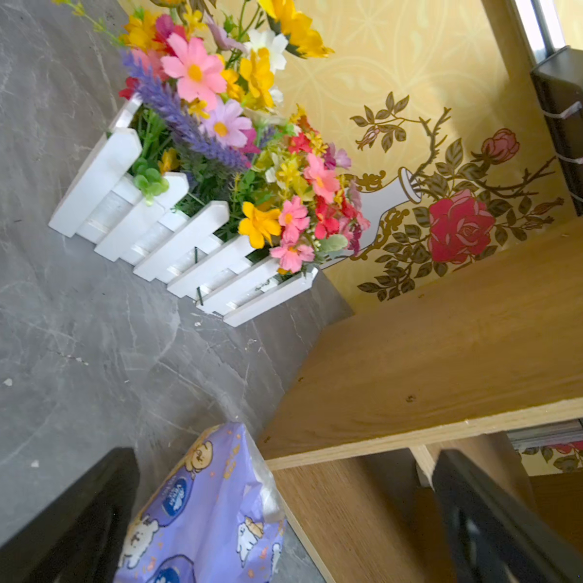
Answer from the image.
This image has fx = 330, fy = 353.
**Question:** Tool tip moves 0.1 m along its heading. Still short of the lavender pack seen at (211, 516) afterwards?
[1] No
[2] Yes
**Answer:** 1

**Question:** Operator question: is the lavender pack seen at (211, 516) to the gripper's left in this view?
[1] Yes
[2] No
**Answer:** 1

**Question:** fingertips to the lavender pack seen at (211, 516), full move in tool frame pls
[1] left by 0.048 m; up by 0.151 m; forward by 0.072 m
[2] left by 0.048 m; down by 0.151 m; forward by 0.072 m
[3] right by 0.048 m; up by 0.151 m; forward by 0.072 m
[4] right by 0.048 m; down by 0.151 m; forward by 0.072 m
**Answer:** 2

